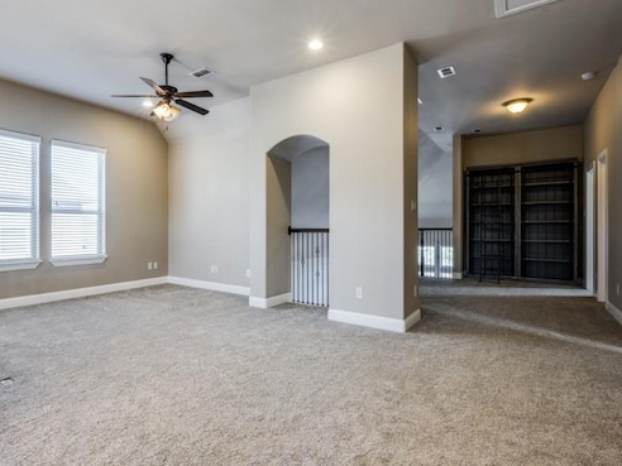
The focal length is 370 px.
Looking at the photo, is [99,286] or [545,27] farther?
[99,286]

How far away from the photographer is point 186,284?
676 centimetres

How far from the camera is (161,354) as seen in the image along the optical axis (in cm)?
316

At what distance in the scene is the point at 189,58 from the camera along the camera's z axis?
13.9ft

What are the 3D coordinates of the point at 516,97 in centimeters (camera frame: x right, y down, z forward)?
(307, -204, 594)

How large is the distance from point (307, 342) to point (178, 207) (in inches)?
175

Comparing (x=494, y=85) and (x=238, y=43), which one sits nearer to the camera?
(x=238, y=43)

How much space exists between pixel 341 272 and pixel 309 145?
1.92m

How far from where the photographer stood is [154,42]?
3.81 metres

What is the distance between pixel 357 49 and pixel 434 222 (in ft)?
26.9

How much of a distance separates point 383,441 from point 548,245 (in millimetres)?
7509

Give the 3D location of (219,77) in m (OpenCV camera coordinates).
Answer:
(-1.22, -2.05, 4.82)

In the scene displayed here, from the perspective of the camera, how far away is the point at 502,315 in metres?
4.88

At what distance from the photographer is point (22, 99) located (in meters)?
4.90

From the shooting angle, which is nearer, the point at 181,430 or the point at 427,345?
the point at 181,430

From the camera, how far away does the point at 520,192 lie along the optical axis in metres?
8.12

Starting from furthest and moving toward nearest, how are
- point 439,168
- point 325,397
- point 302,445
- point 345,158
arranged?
point 439,168, point 345,158, point 325,397, point 302,445

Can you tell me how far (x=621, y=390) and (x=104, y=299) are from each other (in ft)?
19.3

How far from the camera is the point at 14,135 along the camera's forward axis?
189 inches

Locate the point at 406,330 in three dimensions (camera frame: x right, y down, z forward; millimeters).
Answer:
(1002, 1043, 4069)

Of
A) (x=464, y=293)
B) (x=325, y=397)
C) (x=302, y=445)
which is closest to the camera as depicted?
(x=302, y=445)

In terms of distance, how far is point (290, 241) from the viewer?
18.3 feet

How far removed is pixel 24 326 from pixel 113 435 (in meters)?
2.93
